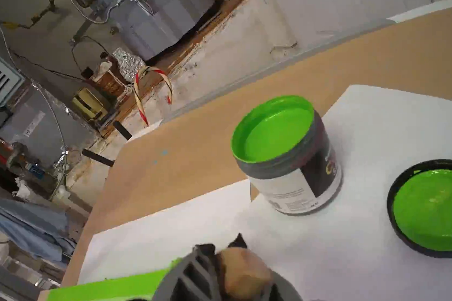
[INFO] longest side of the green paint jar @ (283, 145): 4 in
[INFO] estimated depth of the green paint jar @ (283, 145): 7 in
